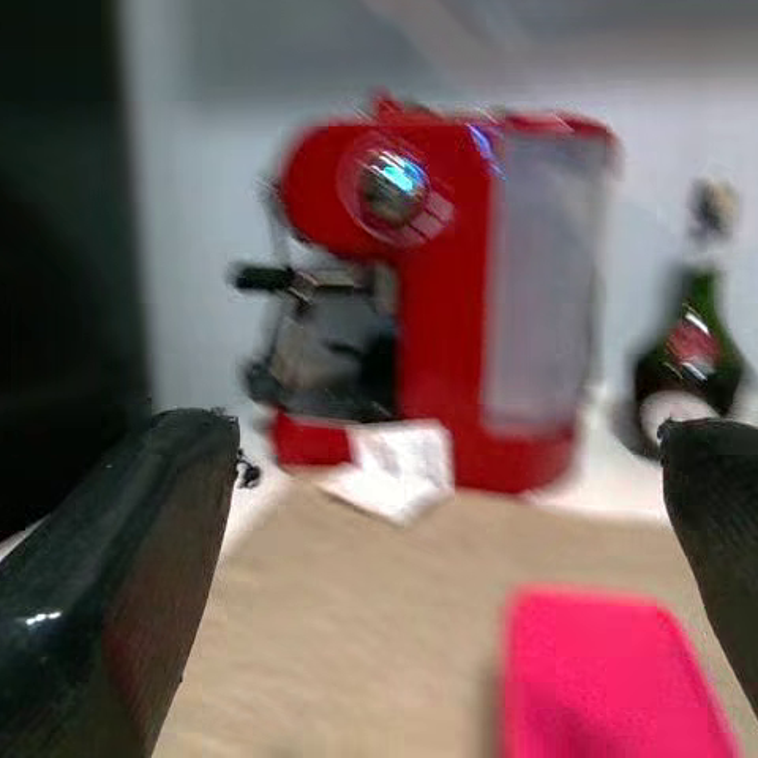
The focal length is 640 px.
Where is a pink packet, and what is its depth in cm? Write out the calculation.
Location: (610, 681)
Edge pixels: (502, 671), (701, 671)
Size in pixels = 701 - 502 = 199 px
Real size ≈ 6.3 cm
Depth = focal length * real size / size in pixels = 640 * 6.3 / 199 = 20.3 cm
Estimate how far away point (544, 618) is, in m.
0.23
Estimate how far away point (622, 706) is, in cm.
18.9
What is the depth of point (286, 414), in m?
0.55
